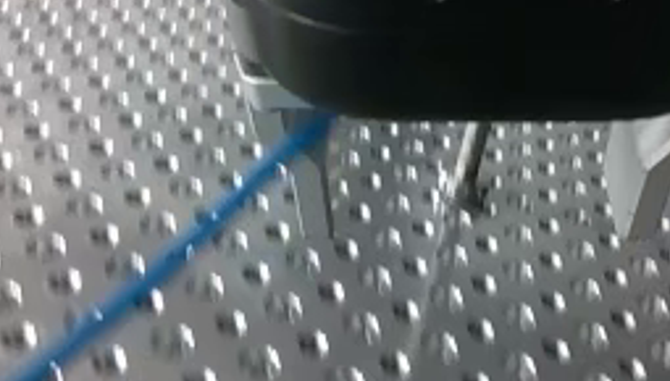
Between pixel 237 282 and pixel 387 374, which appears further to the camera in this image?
pixel 237 282

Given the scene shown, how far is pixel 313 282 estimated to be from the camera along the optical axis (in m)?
0.21

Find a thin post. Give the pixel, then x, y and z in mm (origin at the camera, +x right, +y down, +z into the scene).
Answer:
(466, 166), at (43, -8, 257)

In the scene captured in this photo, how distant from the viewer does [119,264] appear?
0.673 ft

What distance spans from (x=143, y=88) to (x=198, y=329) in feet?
0.41

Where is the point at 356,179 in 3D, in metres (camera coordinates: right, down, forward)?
(0.007, -0.003, 0.257)

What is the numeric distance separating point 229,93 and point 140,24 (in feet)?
0.21

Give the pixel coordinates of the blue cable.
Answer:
[130, 295]

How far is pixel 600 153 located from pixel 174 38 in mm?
177

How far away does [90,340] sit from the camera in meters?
0.18

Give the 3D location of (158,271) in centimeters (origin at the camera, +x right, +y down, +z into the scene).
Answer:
(-4.3, 2.0, 20.5)

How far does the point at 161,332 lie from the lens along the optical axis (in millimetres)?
187

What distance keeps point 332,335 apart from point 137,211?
68 millimetres

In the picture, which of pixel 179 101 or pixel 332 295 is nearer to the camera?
pixel 332 295

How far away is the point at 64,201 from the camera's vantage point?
224 mm

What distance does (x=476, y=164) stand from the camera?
0.26 meters

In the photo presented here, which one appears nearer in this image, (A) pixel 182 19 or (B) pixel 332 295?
(B) pixel 332 295

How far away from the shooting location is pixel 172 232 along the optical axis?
0.719 feet

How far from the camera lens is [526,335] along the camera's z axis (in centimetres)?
20.4
